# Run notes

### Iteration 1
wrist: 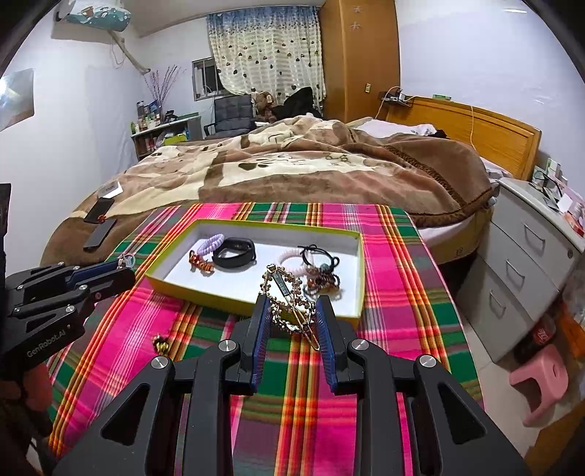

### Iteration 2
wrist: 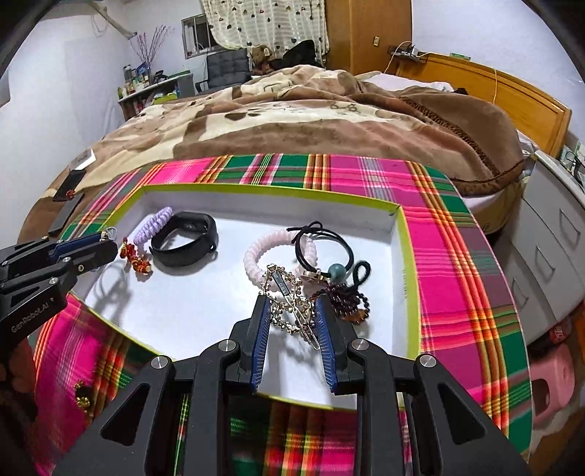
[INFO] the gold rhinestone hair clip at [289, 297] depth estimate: 12.9 centimetres
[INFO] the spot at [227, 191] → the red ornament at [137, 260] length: 10.6 centimetres
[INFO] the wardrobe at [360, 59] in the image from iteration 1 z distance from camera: 137.8 centimetres
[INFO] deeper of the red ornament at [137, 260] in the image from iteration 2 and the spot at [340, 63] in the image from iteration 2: the spot at [340, 63] in the image from iteration 2
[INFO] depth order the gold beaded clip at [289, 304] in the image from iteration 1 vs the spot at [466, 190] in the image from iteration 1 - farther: the spot at [466, 190] in the image from iteration 1
